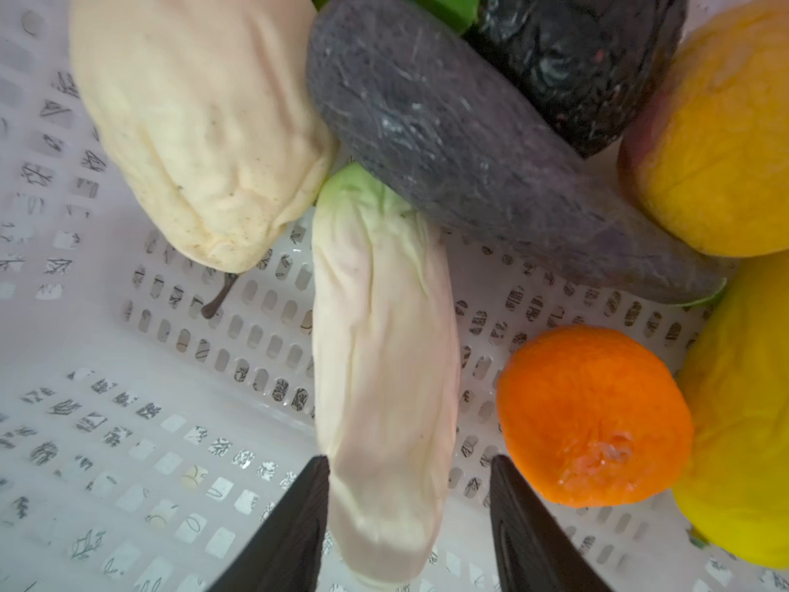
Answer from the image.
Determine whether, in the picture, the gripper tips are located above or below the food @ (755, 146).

Below.

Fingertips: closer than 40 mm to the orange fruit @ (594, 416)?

No.

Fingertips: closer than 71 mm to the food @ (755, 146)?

No.

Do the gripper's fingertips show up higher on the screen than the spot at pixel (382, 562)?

Yes.

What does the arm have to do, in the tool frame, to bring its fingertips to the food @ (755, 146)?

86 mm to the right / 80 mm up / 25 mm forward.

